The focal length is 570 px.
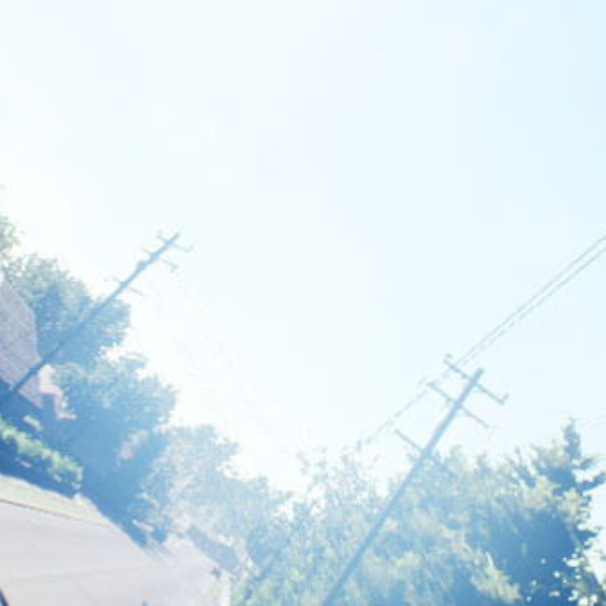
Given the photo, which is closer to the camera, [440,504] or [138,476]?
[440,504]

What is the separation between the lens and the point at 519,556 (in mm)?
11292

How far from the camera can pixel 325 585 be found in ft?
68.0

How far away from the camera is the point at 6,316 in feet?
108

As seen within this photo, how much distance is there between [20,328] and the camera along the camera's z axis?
35.1m

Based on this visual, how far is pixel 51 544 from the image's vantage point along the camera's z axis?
23.0 meters

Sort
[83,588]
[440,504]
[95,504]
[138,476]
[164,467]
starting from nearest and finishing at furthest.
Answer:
1. [440,504]
2. [83,588]
3. [95,504]
4. [138,476]
5. [164,467]

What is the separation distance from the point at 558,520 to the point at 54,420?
6888cm

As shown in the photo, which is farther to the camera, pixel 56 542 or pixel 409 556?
pixel 56 542

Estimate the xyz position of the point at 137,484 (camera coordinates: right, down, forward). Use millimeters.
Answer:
(-18316, 20387, 63224)

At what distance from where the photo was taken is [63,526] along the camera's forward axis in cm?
2907

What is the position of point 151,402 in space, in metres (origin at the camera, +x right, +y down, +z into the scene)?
(-17.51, 11.78, 66.56)

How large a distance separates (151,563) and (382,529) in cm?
2769

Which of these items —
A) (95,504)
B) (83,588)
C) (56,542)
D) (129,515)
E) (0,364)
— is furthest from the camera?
(129,515)

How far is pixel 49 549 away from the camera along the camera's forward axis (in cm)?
2190

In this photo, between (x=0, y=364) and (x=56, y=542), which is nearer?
(x=56, y=542)

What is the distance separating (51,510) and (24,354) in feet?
32.4

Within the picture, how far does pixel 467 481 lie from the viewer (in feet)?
57.4

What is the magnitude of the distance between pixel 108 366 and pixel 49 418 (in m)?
11.1

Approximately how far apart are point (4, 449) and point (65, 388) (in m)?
32.8

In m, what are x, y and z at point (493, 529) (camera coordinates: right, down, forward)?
(4.09, 4.88, 11.98)

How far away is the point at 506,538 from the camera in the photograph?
1162 centimetres

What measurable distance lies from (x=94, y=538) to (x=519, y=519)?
28.3 meters
